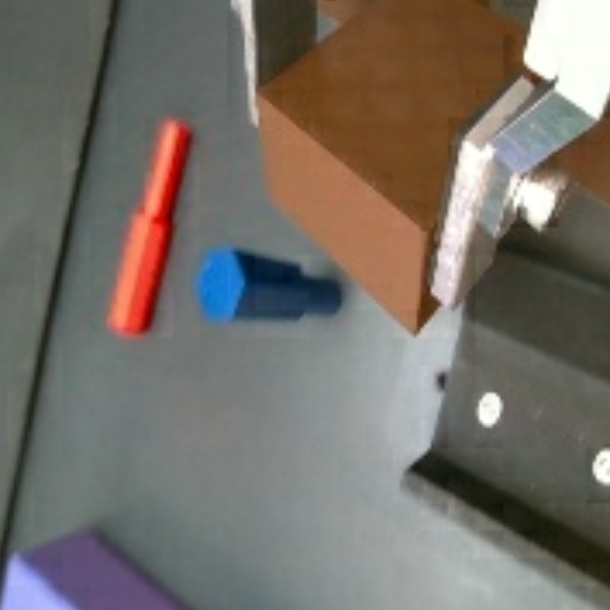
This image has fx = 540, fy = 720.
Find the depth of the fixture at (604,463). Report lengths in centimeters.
22.2 cm, roughly.
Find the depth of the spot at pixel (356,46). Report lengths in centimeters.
17.0 cm, roughly.
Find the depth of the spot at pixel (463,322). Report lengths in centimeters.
25.6 cm, roughly.
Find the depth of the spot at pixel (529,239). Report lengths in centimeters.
25.0 cm, roughly.
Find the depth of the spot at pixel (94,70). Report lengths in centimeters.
37.0 cm, roughly.
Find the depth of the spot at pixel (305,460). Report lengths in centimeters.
30.0 cm, roughly.
